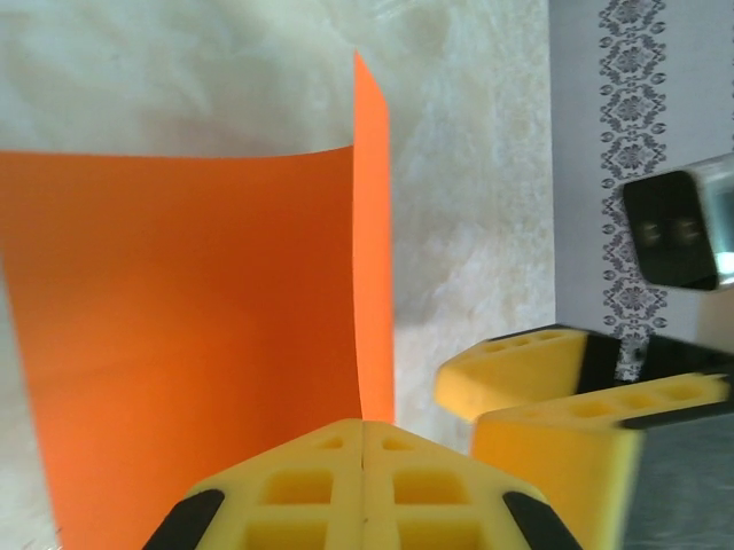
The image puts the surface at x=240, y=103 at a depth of 0.162 m.
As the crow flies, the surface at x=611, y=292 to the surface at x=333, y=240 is 0.519 m.
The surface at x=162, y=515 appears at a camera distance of 0.137 m.
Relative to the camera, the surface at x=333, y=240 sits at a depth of 0.193 m.
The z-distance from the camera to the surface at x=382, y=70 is 0.237 m.
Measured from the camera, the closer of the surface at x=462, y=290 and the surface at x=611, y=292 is the surface at x=462, y=290.
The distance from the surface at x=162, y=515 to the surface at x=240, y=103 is 0.139 m.
